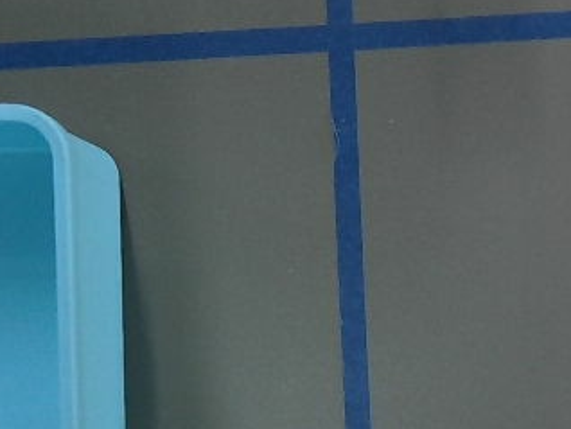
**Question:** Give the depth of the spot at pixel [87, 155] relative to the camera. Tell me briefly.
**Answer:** 9.9 inches, roughly.

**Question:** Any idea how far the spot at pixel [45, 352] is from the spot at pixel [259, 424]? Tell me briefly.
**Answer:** About 3.5 inches apart.

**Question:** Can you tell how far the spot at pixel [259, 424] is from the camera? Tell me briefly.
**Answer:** Around 13.1 inches.

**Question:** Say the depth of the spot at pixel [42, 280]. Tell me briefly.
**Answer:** 12.9 inches or so.

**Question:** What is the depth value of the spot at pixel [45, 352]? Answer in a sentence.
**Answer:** It's about 13.0 inches away.

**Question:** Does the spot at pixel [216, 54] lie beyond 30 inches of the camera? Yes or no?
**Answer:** no

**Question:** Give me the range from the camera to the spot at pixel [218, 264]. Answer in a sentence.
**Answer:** The depth is 13.0 inches.

